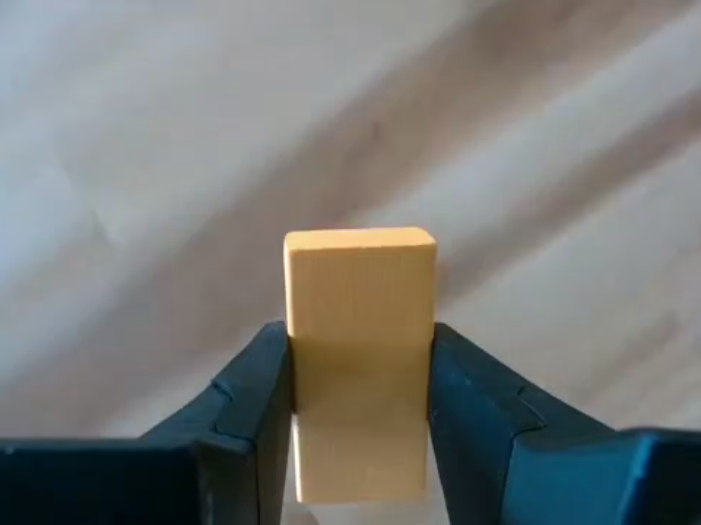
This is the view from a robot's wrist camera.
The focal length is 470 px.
Input: Which is farther from the spot the photo was taken from, the plain light-wood block near (358, 343) or the spot at pixel (203, 314)?
Output: spot at pixel (203, 314)
Input: Find the distance between the spot at pixel (358, 108) and the camera. I need it in cm. Leave out the unit.
Output: 18.5
Input: Check whether the distance from the camera to the spot at pixel (558, 139) is below 10 cm. True or false?
Output: false
